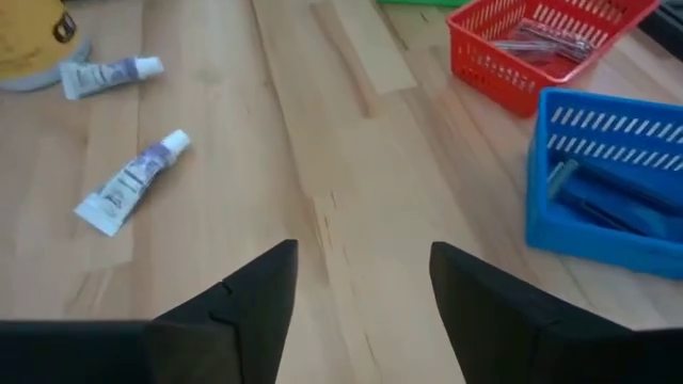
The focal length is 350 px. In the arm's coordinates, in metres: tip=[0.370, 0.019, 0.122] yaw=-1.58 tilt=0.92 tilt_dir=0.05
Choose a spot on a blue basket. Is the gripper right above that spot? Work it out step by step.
Blue basket: pixel (620, 133)
Spot straight below the gripper: (370, 332)
Error right in the image ≈ 0.191 m
Error up in the image ≈ 0.131 m
Image right, in the arm's axes = (cos(yaw), sin(yaw)) = (cos(-1.58), sin(-1.58)) = (-0.009, -1.000)
Image up, in the arm's axes = (-sin(yaw), cos(yaw)) = (1.000, -0.009)
Move = error right × image right + error up × image up = 0.191 × (-0.009, -1.000) + 0.131 × (1.000, -0.009) = (0.129, -0.192) m
Goal = tip + move = (0.370, 0.019) + (0.129, -0.192) = (0.499, -0.173) m
Distance to move = √(0.129² + (-0.192)²) = 0.231 m
Lined up (within 0.02 m)? 0.231 ≥ 0.02, so no
